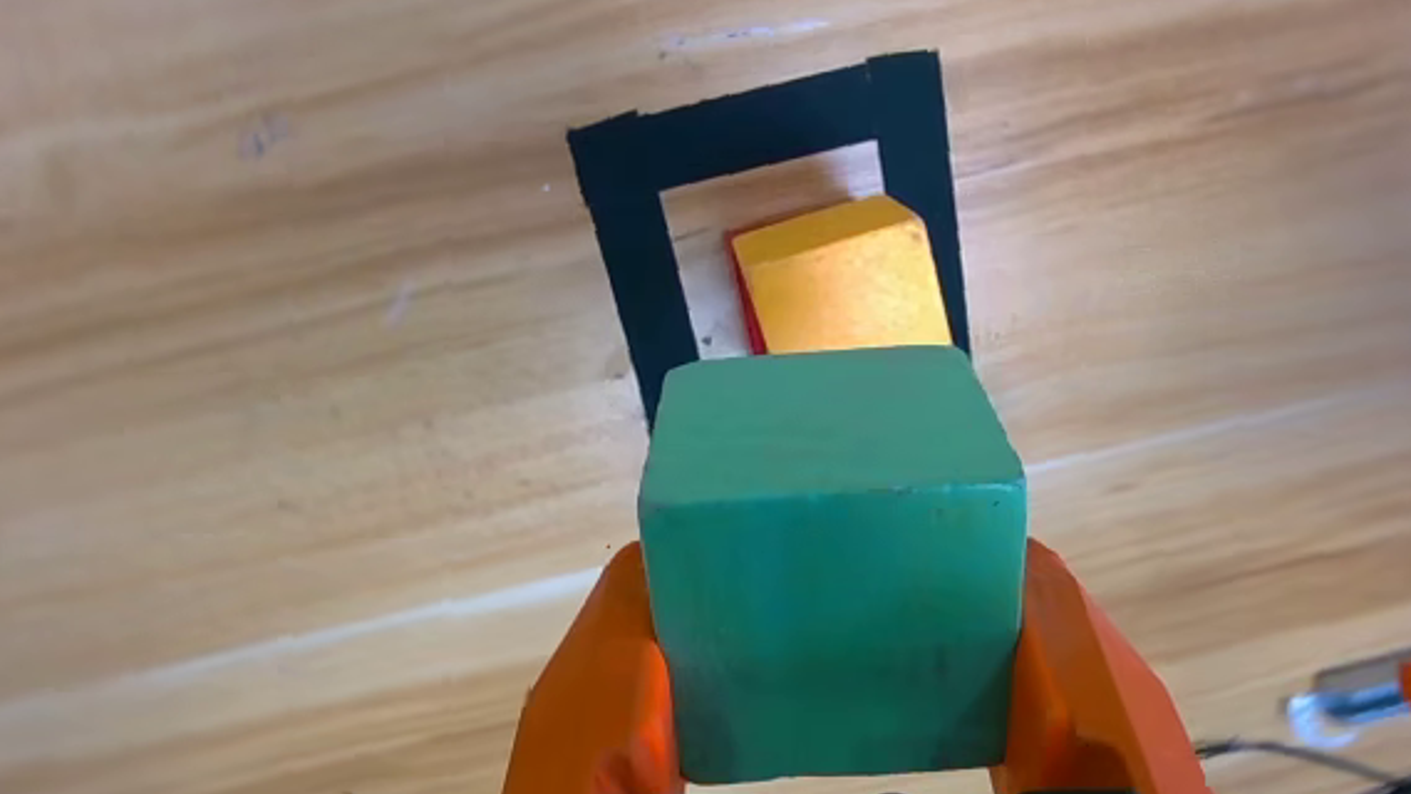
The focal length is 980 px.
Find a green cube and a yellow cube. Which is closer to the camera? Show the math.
Green cube: at (831, 559), depth ~ 10.7 cm
Yellow cube: at (844, 279), depth ~ 20.5 cm
Compare the depths: 10.7 < 20.5
Closer: green cube
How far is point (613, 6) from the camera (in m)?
0.250
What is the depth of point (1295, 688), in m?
0.374
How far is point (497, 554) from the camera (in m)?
0.313
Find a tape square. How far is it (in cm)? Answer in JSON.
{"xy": [626, 249], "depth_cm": 27.6}
